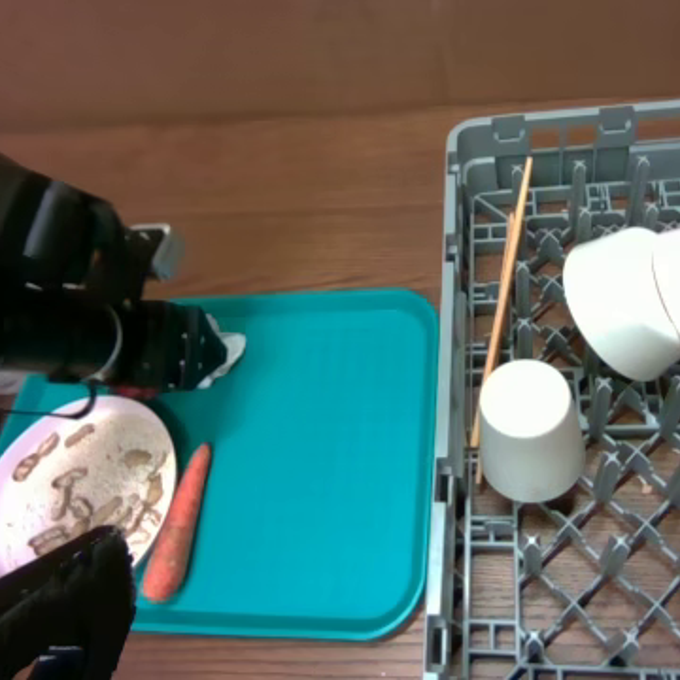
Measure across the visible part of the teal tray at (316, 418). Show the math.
Actual size ~ 30.1 cm
Edges: (277, 635), (295, 295)
Size in pixels = sqrt((295 - 277)**2 + (635 - 295)**2) = 340 px
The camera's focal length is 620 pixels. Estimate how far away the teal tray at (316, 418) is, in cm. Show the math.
Depth = focal length * actual size / size in pixels = 620 * 30.1 / 340 = 54.9 cm
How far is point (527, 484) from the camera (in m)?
0.408
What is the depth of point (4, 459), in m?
0.552
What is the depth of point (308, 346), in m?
0.581
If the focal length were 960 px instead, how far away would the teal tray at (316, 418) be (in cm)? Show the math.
Depth = focal length * actual size / size in pixels = 960 * 30.1 / 340 = 85.0 cm
